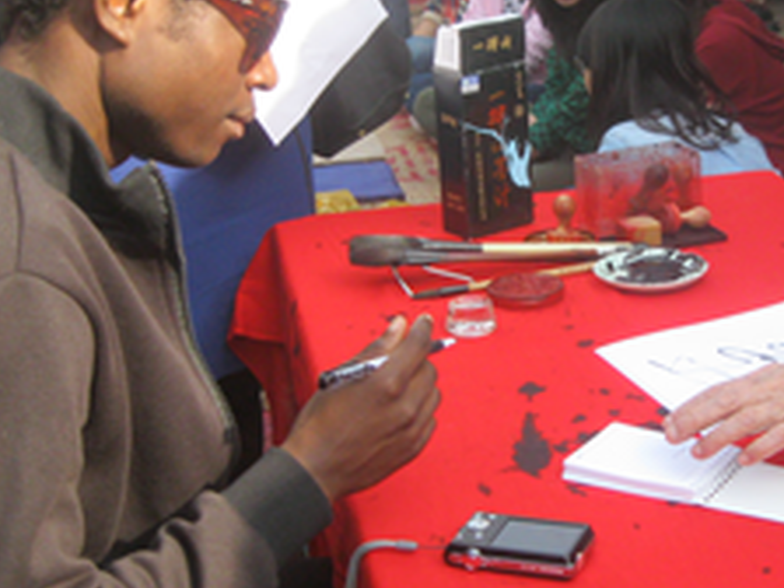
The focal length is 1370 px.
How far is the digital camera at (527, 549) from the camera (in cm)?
130.7
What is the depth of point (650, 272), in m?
2.01
